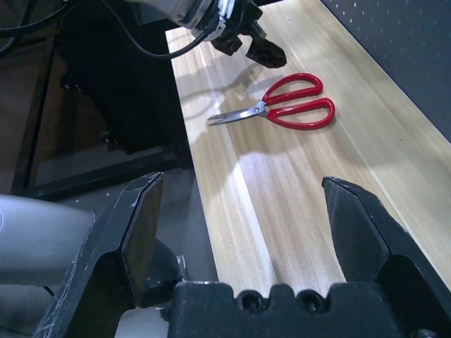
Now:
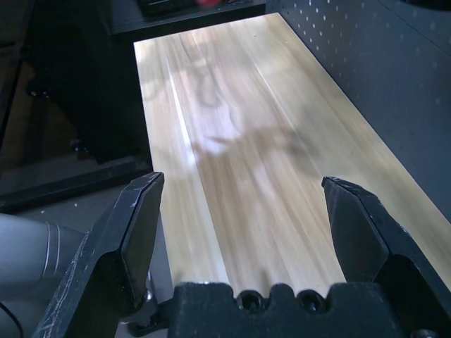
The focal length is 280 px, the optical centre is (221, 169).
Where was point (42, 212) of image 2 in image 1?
[77, 201]
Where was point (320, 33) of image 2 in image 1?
[363, 12]
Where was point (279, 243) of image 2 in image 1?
[325, 232]
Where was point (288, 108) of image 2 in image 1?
[328, 93]
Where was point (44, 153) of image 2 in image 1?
[77, 145]
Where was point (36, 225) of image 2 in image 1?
[81, 213]
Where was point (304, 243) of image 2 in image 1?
hidden
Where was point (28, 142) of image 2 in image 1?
[61, 134]
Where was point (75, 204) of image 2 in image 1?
[107, 194]
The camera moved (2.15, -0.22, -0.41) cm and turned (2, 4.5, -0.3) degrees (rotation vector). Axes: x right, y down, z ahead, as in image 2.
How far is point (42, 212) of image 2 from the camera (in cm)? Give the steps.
In image 1: (77, 201)
Lens distortion: small
Corrected for the turn = (77, 201) rotated by (-2, -4.5, 0.3) degrees = (47, 212)
Disparity in x = 47 − 42 = 5 px, too small to triangulate
Estimated depth ≈ 103.9 cm
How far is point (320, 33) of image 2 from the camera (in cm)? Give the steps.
In image 1: (363, 12)
Lens distortion: small
Corrected for the turn = (363, 12) rotated by (-2, -4.5, 0.3) degrees = (335, 30)
Disparity in x = 335 − 320 = 15 px
Pixels from centre = 335 − 221 = 114 px
Depth = (focal length × move right − pixels from centre × move ahead) / disparity = (280 × 2.15 − 114 × (-0.41)) / 15 = (602 − (-46.74)) / 15 = 648.74 / 15 = 43.2 cm
